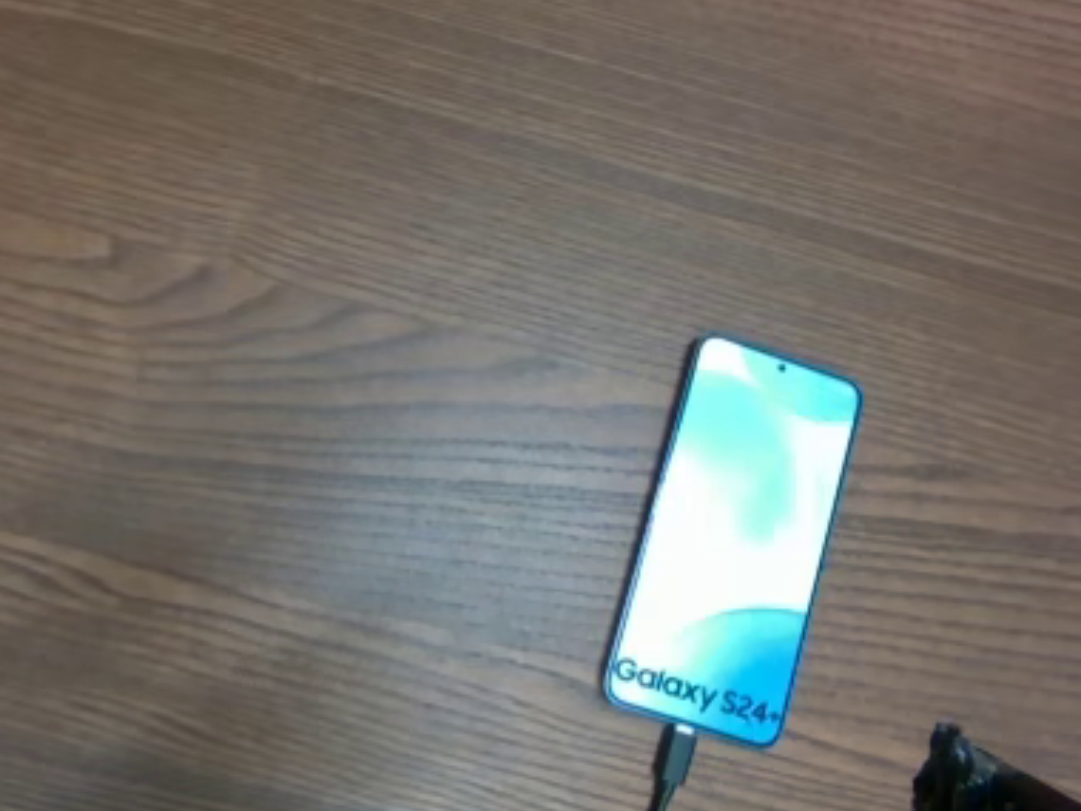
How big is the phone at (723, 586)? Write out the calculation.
True size ≈ 15.7 cm
Endpoints: (687, 724), (784, 356)
Size in pixels = √((784 − 687)² + (724 − 356)²) = 381 px
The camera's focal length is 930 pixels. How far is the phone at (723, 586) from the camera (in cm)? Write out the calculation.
Depth = focal length × true size ÷ size in pixels = 930 × 15.7 ÷ 381 = 38.3 cm
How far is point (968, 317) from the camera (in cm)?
40.8
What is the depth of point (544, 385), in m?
0.382
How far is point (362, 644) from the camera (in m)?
0.361
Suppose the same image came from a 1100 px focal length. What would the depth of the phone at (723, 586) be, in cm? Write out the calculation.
Depth = focal length × true size ÷ size in pixels = 1100 × 15.7 ÷ 381 = 45.3 cm
